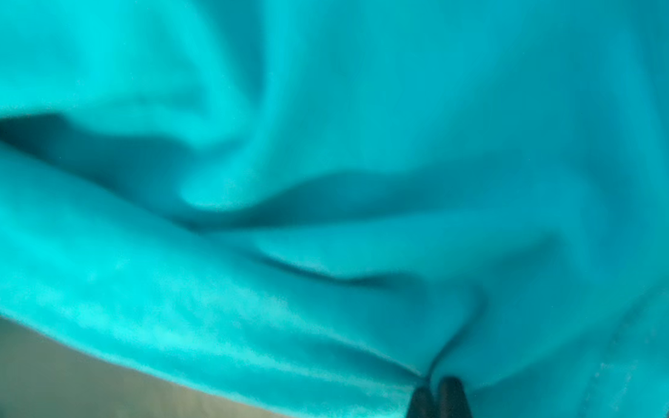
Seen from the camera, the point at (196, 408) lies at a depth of 12.3 cm.
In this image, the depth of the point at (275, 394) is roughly 11.1 cm.
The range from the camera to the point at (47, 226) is 10.9 cm.
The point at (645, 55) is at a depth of 6.8 cm.
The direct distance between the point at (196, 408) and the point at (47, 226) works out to 5.6 cm.
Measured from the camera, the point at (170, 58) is 9.2 cm away.
